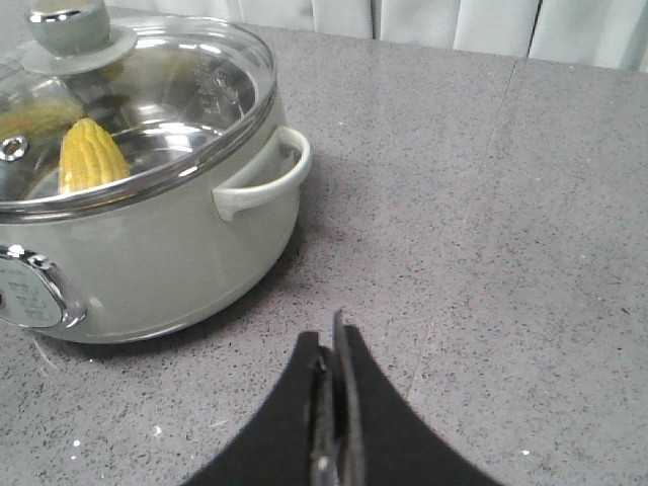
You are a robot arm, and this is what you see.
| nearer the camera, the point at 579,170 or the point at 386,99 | The point at 579,170. |
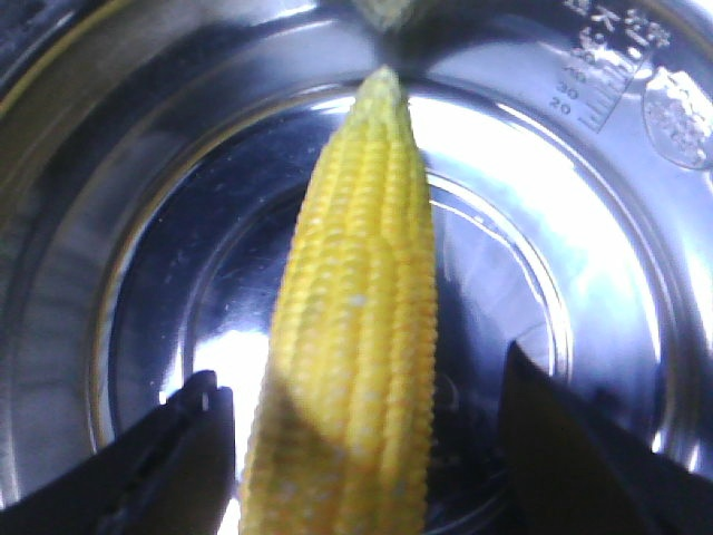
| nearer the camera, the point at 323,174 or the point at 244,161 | The point at 323,174. |
